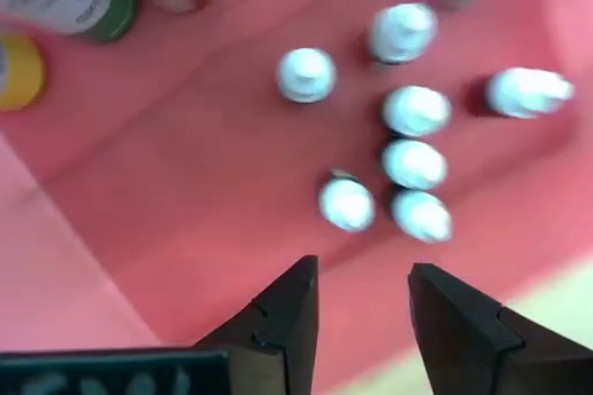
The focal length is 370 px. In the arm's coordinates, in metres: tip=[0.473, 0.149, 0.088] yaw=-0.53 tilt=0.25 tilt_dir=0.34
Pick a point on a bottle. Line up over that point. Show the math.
Bottle: pixel (5, 64)
Where the gripper would land: (333, 226)
Offset right in the picture ≈ -0.117 m
Offset up in the picture ≈ 0.065 m
Picture right, in the arm's axes = (cos(yaw), sin(yaw)) = (cos(-0.53), sin(-0.53)) = (0.863, -0.506)
Picture up, in the arm's axes = (-sin(yaw), cos(yaw)) = (0.506, 0.863)
Move = offset right × picture right + offset up × picture up = -0.117 × (0.863, -0.506) + 0.065 × (0.506, 0.863) = (-0.068, 0.115) m
Target = tip + move = (0.473, 0.149) + (-0.068, 0.115) = (0.405, 0.264) m
Length of the move = √((-0.068)² + 0.115²) = 0.134 m
Lined up already (within 0.02 m)? 0.134 ≥ 0.02, so no
